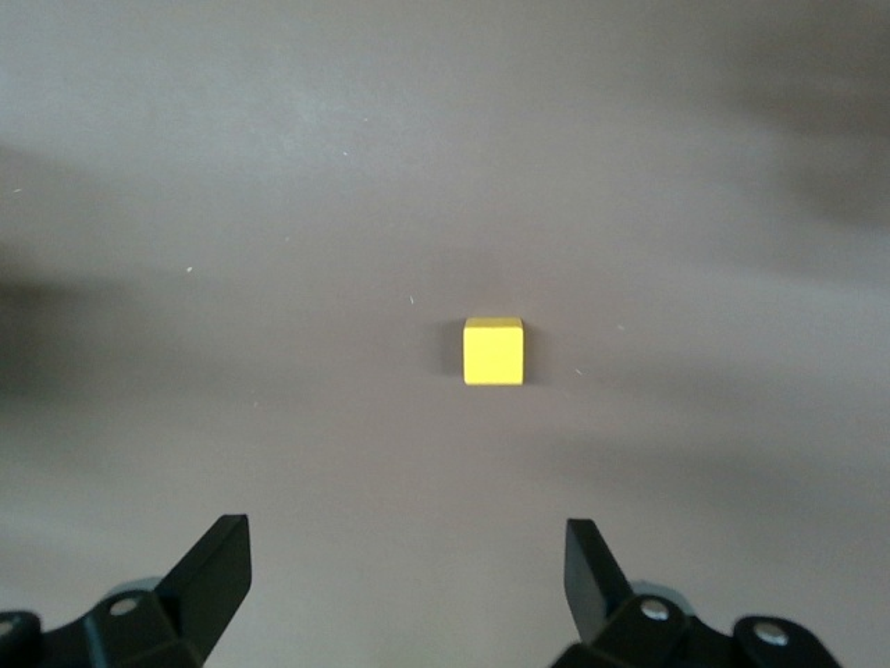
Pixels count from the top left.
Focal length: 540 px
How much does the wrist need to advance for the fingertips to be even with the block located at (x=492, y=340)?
Roughly 29.6 centimetres ahead of the tips.

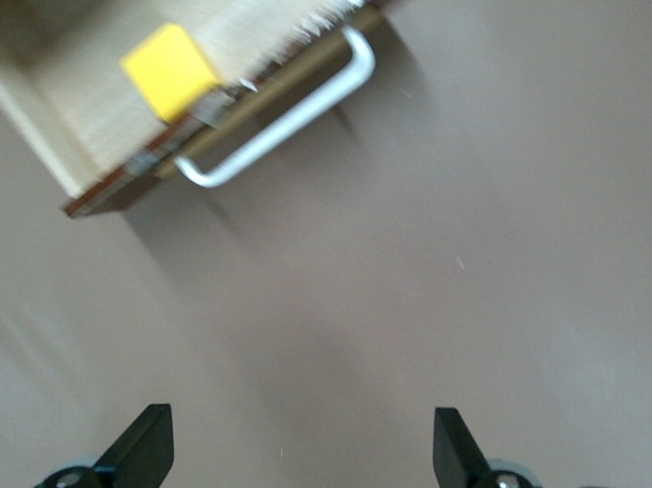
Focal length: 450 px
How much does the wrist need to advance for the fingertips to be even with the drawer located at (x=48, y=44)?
Roughly 22.9 centimetres ahead of the tips.

